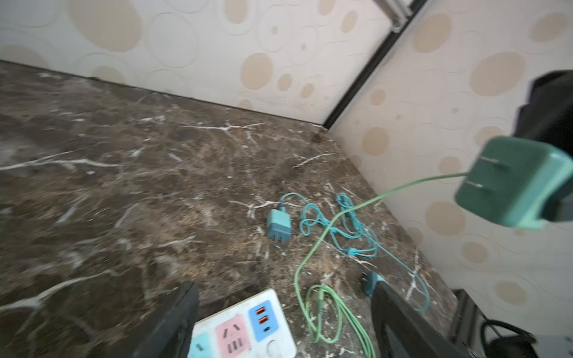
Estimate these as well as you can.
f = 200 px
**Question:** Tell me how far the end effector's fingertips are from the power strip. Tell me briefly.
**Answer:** About 7.4 inches.

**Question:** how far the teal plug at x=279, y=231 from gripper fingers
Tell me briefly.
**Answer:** 10.5 inches away.

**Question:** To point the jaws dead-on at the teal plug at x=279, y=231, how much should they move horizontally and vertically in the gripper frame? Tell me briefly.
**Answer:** The gripper should go 0.3 inches left and 6.0 inches down.

